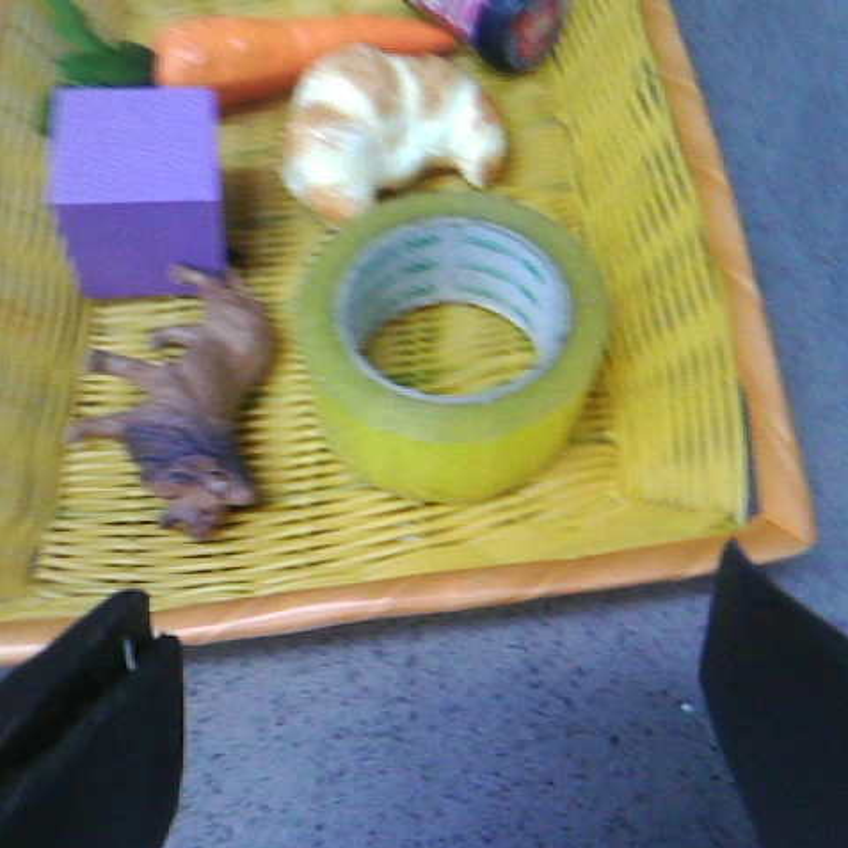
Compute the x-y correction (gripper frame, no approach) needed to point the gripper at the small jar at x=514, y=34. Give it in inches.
You'd move 1.5 in right and 3.5 in up.
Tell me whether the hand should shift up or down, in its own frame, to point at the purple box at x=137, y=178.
Move up.
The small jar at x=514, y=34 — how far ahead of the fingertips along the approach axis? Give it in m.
Estimated 0.344 m.
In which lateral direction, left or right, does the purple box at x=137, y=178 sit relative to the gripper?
Hmm, left.
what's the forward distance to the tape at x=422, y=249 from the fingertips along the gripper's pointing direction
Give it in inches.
Approx. 9.6 in.
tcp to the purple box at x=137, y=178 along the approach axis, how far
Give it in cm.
The purple box at x=137, y=178: 24.5 cm.
